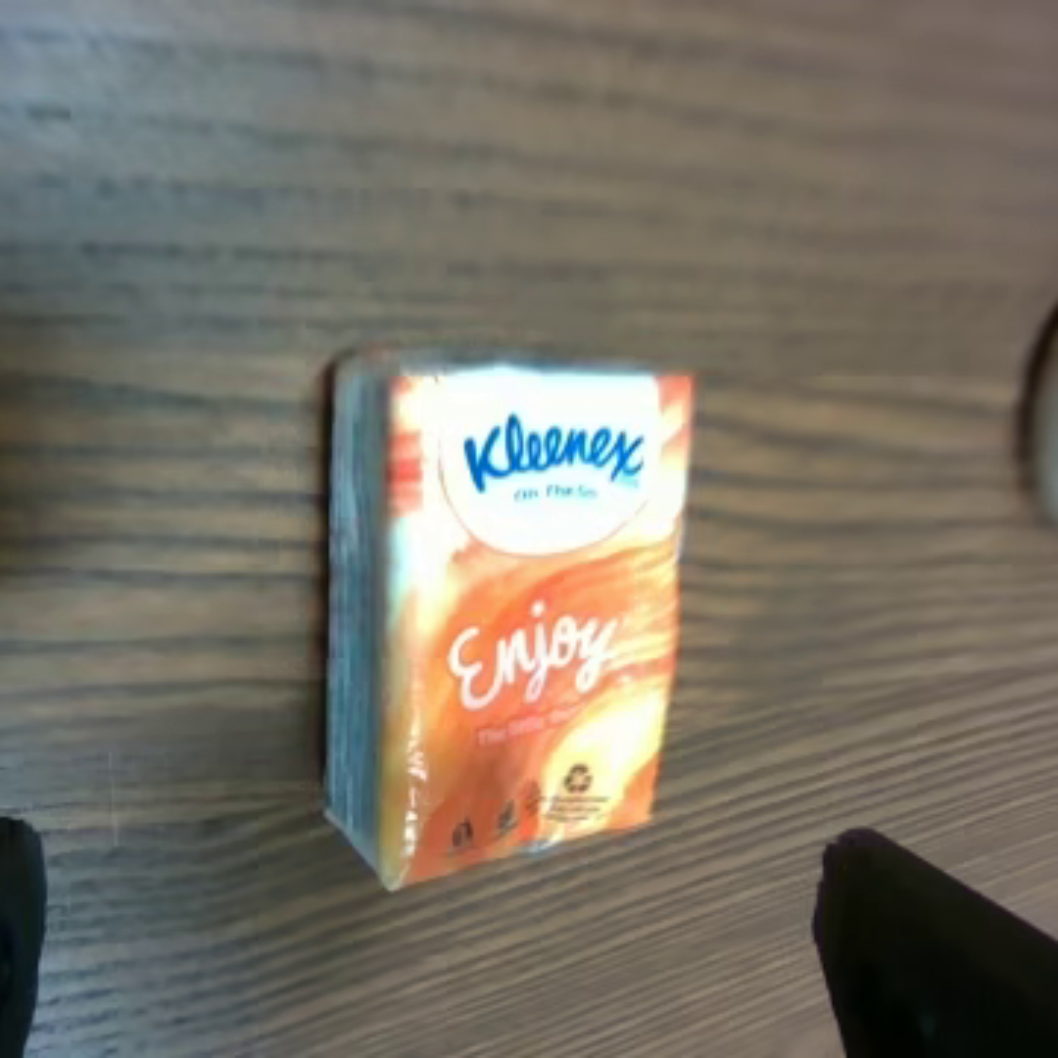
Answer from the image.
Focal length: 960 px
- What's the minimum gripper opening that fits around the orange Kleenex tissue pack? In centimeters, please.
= 5.4
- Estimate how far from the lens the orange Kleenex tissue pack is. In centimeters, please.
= 13.1
